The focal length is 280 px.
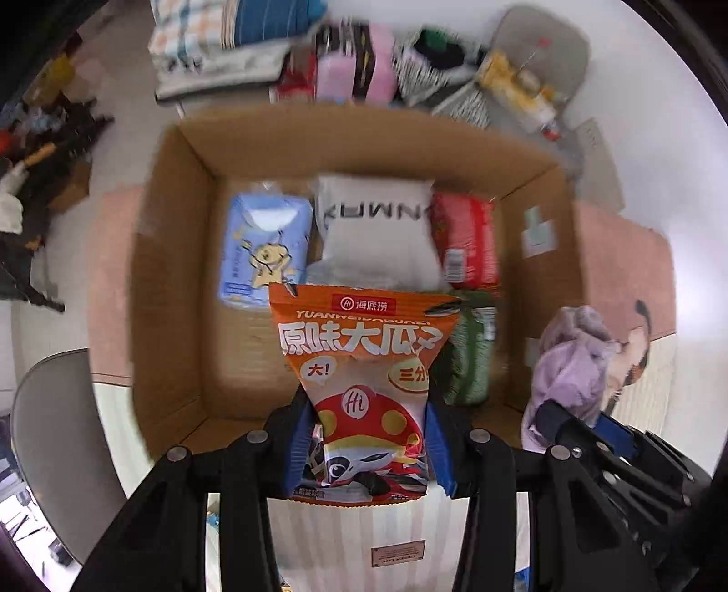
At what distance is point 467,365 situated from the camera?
0.208 metres

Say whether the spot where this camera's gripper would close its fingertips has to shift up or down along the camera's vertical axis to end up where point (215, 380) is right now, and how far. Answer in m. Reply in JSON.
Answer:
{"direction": "down", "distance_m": 0.031}

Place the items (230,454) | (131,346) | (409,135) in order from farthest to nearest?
(409,135) > (131,346) > (230,454)

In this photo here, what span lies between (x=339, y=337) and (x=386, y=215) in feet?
0.433

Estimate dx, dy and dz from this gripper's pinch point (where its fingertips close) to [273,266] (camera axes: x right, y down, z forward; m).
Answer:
(-0.072, -0.069, 0.080)

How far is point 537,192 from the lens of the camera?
0.758ft

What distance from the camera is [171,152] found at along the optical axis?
142mm

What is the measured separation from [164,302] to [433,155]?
0.783 feet

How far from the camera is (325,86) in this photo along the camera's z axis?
58.8cm

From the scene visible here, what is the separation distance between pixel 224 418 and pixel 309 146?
9.87 inches

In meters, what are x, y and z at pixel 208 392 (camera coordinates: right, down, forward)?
(-0.148, 0.078, 0.225)

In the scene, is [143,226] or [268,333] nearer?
[143,226]

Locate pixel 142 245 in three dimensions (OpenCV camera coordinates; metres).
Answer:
(-0.149, -0.042, 0.138)

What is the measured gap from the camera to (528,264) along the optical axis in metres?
0.258

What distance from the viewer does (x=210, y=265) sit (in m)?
0.229

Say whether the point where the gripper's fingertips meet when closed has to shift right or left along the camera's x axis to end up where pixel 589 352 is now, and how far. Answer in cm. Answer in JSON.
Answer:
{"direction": "right", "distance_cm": 12.8}

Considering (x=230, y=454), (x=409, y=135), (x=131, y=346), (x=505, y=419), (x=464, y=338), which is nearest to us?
(x=230, y=454)

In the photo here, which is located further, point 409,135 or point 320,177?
point 320,177

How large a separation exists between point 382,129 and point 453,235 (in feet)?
0.361

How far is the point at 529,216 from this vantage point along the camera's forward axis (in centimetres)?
25.0

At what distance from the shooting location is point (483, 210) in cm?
23.9

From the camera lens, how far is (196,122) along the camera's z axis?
0.142 meters

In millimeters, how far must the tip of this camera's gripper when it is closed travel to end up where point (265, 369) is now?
140

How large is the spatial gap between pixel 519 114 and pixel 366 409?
0.956m

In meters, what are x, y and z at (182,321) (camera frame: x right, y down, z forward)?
(-0.155, 0.010, 0.199)

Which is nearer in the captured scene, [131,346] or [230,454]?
[230,454]

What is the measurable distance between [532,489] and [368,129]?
8.59 inches
